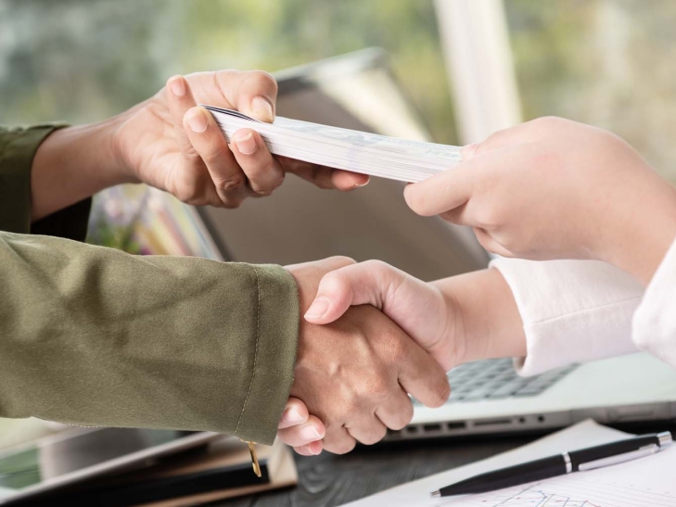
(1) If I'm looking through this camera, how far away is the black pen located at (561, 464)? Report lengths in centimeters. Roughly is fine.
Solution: 70 centimeters, roughly.
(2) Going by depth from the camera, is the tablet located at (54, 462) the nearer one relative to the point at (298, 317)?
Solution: No
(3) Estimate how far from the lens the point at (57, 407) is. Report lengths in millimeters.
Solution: Roughly 652 millimeters from the viewpoint.
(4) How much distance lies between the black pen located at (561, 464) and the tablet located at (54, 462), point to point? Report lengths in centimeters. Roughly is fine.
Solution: It's about 35 centimeters.
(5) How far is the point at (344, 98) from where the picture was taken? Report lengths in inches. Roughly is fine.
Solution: Depth: 43 inches.
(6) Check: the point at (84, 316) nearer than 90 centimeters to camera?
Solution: Yes
